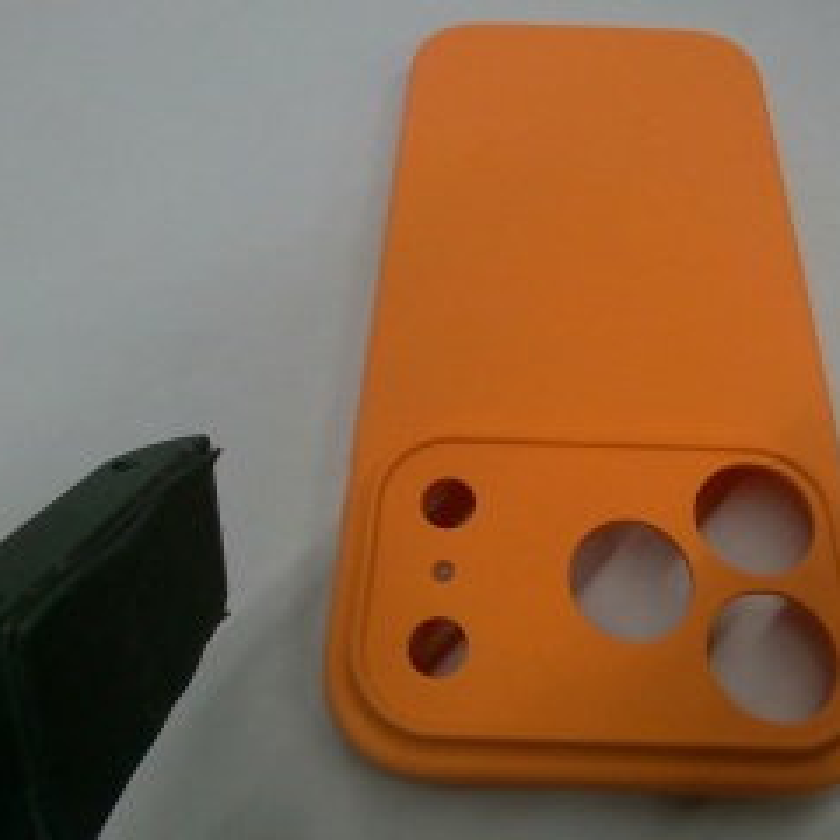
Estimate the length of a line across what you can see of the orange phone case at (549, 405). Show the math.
True size ≈ 7.5 cm
Opposite edges: (363, 397), (832, 418)
Size in pixels = √((832 − 363)² + (418 − 397)²) = 469 px
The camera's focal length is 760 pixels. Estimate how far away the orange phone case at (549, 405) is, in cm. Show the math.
Depth = focal length × true size ÷ size in pixels = 760 × 7.5 ÷ 469 = 12.2 cm
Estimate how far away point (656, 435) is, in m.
0.118
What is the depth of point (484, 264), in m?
0.137
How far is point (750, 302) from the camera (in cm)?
13.3
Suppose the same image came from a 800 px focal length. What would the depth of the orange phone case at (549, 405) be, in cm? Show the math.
Depth = focal length × true size ÷ size in pixels = 800 × 7.5 ÷ 469 = 12.8 cm
